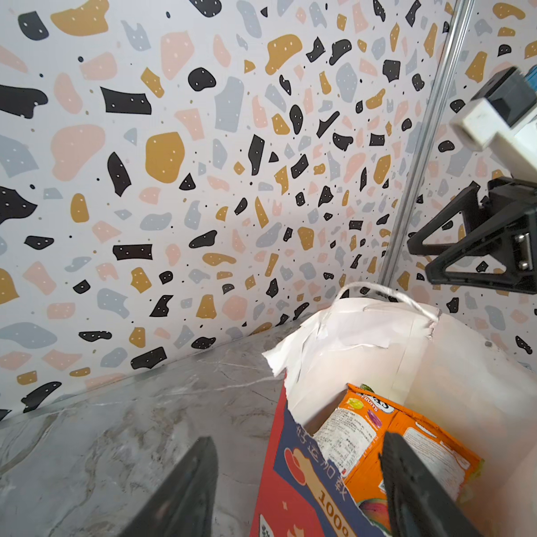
Input: left or right of the gripper, the bag at (397,347)?
Output: right
Input: how far forward along the gripper's axis is the bag at (397,347) relative to the finger tips
Use millimetres. Just the number.
Output: 199
